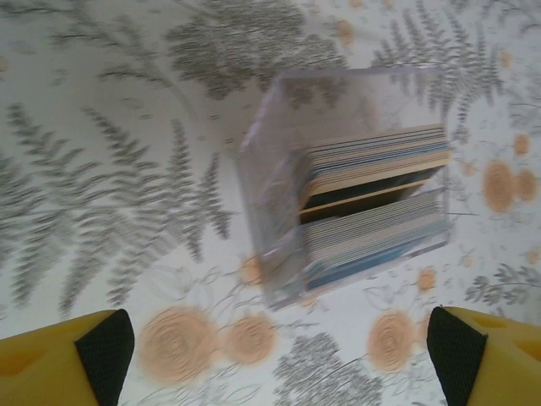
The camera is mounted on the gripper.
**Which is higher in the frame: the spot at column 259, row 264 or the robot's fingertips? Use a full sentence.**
The spot at column 259, row 264 is higher in the frame.

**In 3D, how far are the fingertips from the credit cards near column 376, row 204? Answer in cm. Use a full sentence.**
The distance separating the credit cards near column 376, row 204 from the fingertips is 10.1 centimeters.

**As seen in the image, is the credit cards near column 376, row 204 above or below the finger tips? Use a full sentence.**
The credit cards near column 376, row 204 appears above the finger tips in the image.

